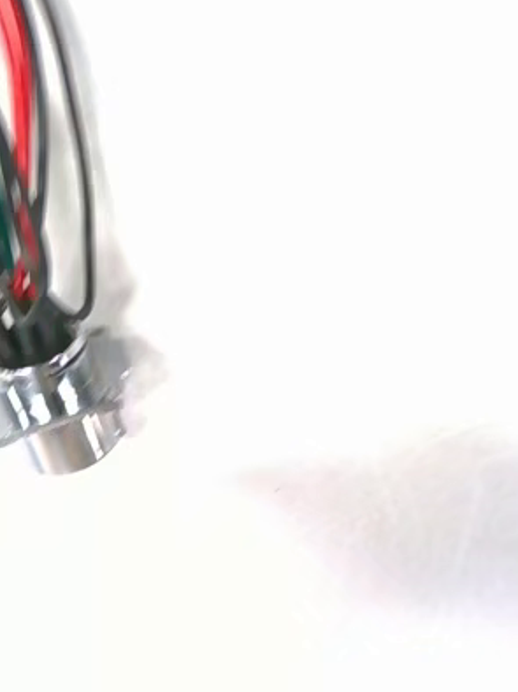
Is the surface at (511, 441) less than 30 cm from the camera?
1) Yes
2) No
1) Yes
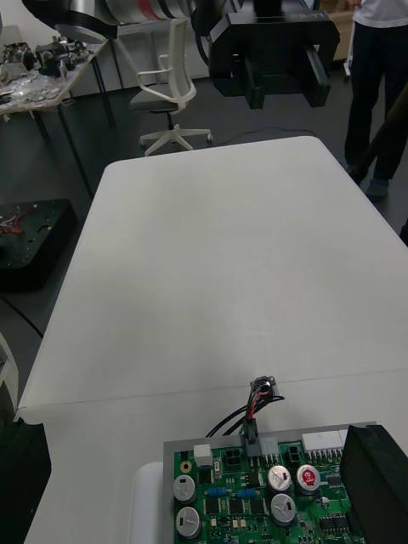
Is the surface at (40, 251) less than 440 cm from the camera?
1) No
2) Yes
2) Yes
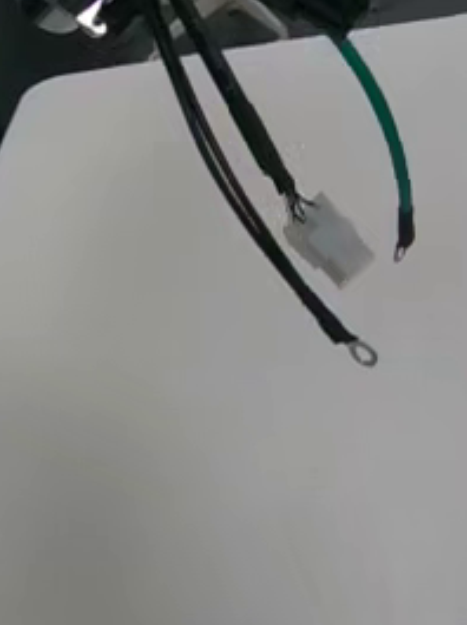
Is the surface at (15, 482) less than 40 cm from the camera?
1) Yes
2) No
2) No
